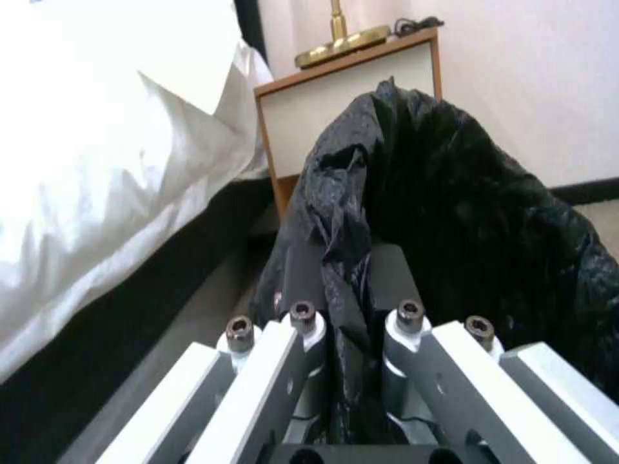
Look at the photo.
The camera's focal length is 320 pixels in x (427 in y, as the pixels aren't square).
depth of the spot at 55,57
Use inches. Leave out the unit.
15.2
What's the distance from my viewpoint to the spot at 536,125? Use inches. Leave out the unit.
33.8
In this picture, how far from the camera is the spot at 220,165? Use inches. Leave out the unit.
23.8
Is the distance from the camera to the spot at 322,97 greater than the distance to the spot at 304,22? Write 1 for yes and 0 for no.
0
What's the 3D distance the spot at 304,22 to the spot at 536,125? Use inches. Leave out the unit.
27.2
